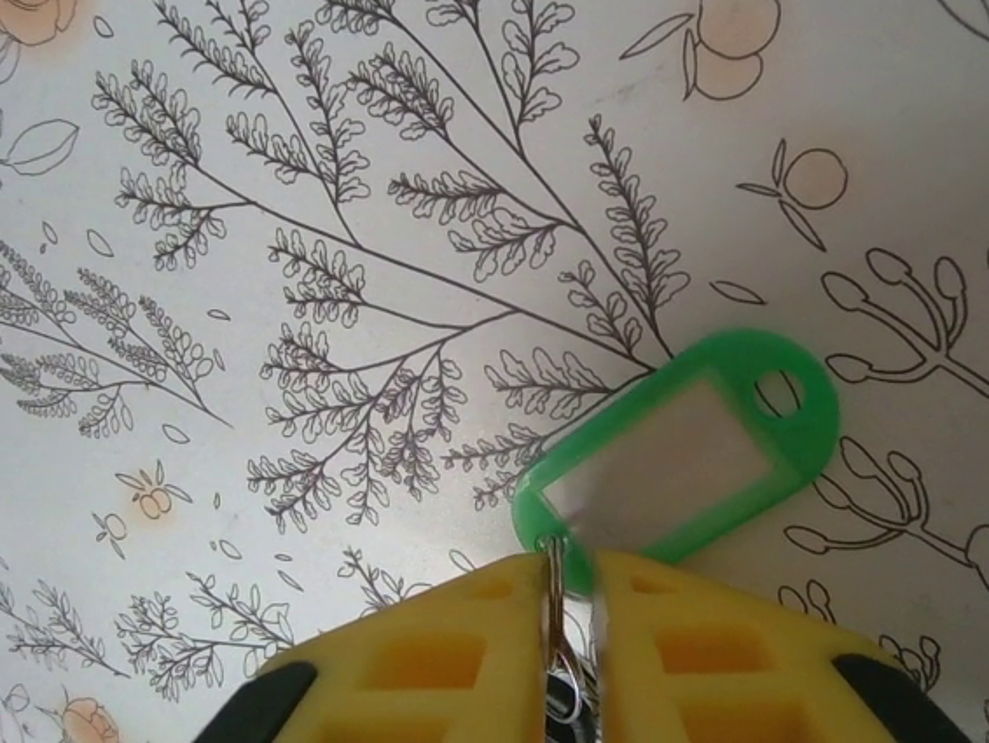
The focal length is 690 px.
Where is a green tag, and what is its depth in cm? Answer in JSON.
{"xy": [729, 429], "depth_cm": 8.7}
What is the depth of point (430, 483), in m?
0.106
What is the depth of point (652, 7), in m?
0.081
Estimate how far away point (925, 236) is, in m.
0.075
